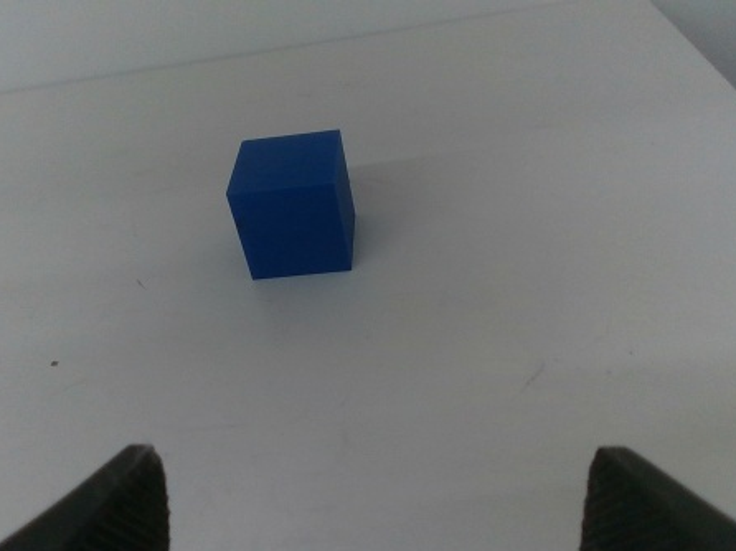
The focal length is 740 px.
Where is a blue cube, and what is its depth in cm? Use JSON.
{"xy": [291, 188], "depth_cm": 33.2}
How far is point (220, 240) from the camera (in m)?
0.403
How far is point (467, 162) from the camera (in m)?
0.422
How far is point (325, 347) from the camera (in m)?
0.321
